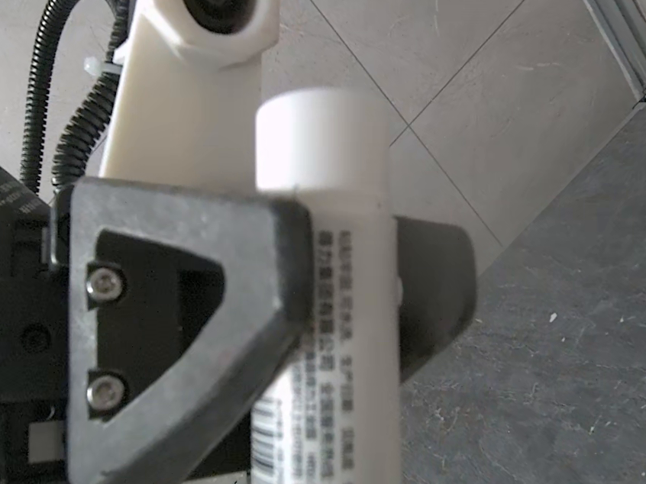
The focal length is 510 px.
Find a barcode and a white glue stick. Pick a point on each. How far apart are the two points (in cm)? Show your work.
Barcode: at (266, 412), depth ≈ 8.0 cm
White glue stick: at (327, 415), depth ≈ 7.5 cm
Gap across the image ≈ 1.0 cm
Depth gap = 8.0 - 7.5 = 0.5 cm
Distance = √(gap across the image² + depth gap²) = √(1.0² + 0.5²) = 1.1 cm
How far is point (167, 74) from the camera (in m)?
0.15
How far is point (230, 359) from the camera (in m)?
0.07
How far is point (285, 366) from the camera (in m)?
0.08
